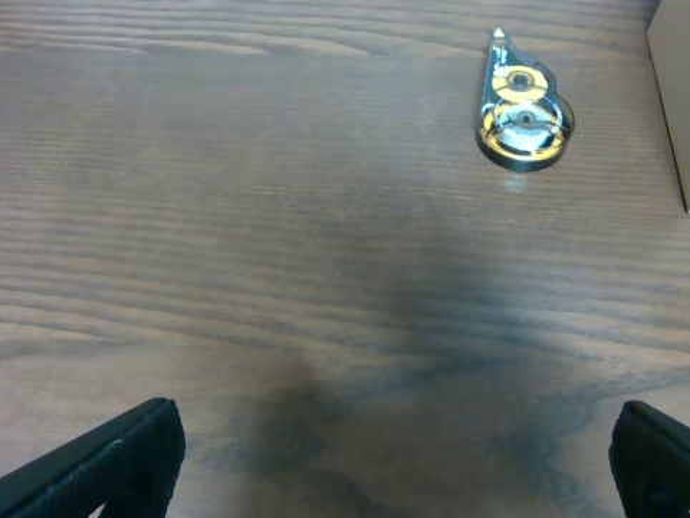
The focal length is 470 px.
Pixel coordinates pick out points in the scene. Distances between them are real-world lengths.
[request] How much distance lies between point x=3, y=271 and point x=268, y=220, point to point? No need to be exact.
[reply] 120 millimeters
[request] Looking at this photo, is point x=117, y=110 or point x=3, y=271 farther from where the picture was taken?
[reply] point x=117, y=110
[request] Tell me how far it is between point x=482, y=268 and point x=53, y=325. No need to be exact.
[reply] 184 millimeters
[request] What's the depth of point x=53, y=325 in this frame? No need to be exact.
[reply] 209 millimeters
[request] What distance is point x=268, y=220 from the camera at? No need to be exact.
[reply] 224 millimeters
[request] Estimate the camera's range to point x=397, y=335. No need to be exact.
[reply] 189 millimeters
